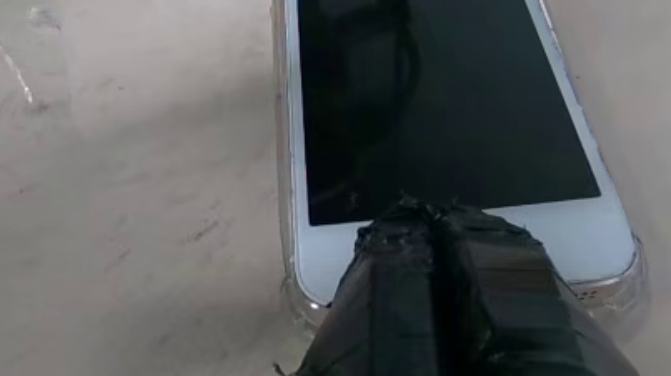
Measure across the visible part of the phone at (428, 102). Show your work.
Physical span: about 5.8 cm
Endpoints: (278, 108), (576, 98)
Apparent span = sqrt((576 - 278)^2 + (108 - 98)^2) = 298 px
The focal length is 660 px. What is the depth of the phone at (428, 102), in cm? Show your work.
Distance from the camera = focal length * physical span / apparent span = 660 * 5.8 / 298 = 12.8 cm
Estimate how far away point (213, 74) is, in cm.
14.0
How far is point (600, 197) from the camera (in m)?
0.11
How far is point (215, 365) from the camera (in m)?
0.10
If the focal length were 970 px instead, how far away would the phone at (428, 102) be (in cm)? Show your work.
Distance from the camera = focal length * physical span / apparent span = 970 * 5.8 / 298 = 18.9 cm
